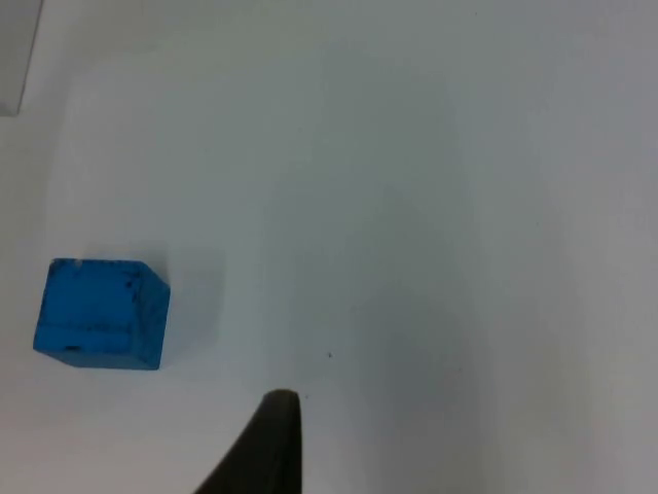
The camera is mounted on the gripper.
**Question:** distance from camera to the spot at column 104, row 224 in cm? Roughly is fine. Use a full sentence.
**Answer:** As far as I can tell, the spot at column 104, row 224 is 40 centimeters from the camera.

**Question:** Depth check: is the spot at column 494, row 49 in front of the spot at column 165, row 322 from the camera's point of view? Return a boolean.
**Answer:** false

**Question:** I want to know how far the spot at column 111, row 118 is from the camera. [cm] Roughly is fine. Use a full sentence.
**Answer:** The photo places the spot at column 111, row 118 at a depth of 42 centimeters.

